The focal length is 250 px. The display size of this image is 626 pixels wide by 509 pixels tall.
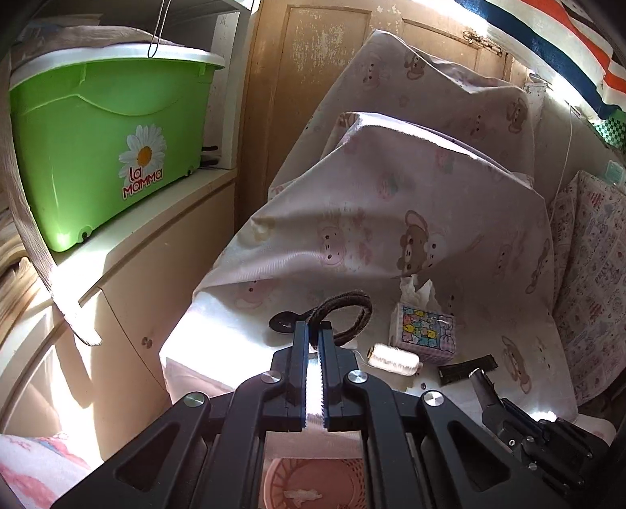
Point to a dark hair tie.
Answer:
(343, 313)

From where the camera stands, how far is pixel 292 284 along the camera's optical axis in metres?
0.298

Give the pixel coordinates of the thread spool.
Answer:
(393, 359)

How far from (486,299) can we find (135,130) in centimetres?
60.4

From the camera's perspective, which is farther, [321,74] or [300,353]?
[321,74]

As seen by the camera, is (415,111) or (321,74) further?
(321,74)

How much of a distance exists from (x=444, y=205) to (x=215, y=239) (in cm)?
50.8

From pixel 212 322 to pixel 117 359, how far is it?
248mm

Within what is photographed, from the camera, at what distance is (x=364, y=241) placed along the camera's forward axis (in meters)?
0.265

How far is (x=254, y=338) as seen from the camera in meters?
0.224

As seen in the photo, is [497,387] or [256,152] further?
[256,152]

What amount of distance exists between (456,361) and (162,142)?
0.556 metres

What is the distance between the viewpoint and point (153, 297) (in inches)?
14.82

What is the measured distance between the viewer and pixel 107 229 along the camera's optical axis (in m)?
0.284

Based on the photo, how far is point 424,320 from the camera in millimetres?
236

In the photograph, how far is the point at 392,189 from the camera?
0.267 m

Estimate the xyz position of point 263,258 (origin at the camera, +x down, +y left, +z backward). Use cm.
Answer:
(0.4, 5.2, -25.6)

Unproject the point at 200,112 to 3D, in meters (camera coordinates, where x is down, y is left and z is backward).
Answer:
(-0.305, 0.238, -0.423)

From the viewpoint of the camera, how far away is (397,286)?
0.302 m
